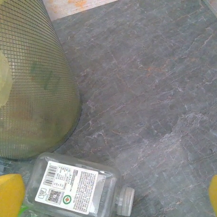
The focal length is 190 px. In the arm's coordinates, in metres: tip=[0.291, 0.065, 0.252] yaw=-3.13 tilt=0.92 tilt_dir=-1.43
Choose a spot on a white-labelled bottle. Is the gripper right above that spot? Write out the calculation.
White-labelled bottle: pixel (78, 189)
Going straight down, the gripper lands at: (139, 197)
Gap right in the image: about -0.086 m
Gap up in the image: about 0.010 m
Image right, in the arm's axes = (cos(yaw), sin(yaw)) = (cos(-3.13), sin(-3.13)) = (-1.000, -0.012)
Image up, in the arm's axes = (-sin(yaw), cos(yaw)) = (0.012, -1.000)
Move = gap right * image right + gap up * image up = -0.086 * (-1.000, -0.012) + 0.010 * (0.012, -1.000) = (0.086, -0.009) m
New position = tip + move = (0.291, 0.065) + (0.086, -0.009) = (0.377, 0.056) m
Distance to move = sqrt(0.086^2 + (-0.009)^2) = 0.086 m
Lined up (within 0.02 m)? 0.086 >= 0.02, so no
